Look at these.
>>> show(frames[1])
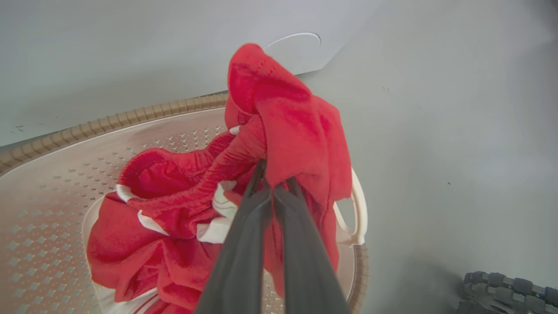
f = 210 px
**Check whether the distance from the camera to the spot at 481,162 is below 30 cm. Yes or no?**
No

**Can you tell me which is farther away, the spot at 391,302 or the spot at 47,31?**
The spot at 391,302

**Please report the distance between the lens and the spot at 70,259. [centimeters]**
21.4 cm

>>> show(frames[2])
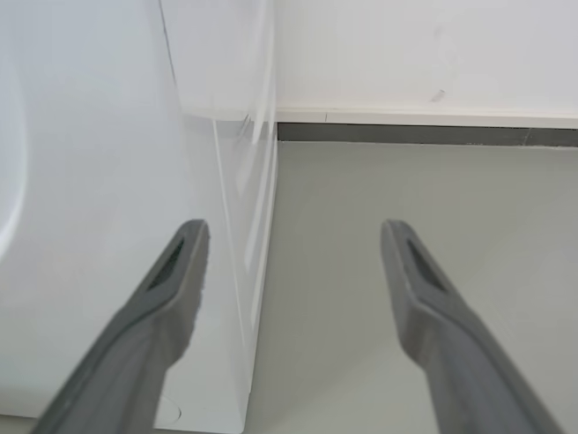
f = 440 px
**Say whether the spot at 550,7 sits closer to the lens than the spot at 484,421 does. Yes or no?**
No

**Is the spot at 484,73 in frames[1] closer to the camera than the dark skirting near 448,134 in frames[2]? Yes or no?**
Yes

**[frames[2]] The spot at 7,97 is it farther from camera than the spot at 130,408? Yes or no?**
Yes

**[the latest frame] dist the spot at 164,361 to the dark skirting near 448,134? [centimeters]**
90.2 cm

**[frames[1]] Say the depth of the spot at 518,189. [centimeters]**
54.0 cm

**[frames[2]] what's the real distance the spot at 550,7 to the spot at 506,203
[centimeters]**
33.6 cm

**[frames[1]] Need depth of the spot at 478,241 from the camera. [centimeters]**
46.9 cm

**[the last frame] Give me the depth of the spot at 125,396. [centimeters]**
6.7 cm

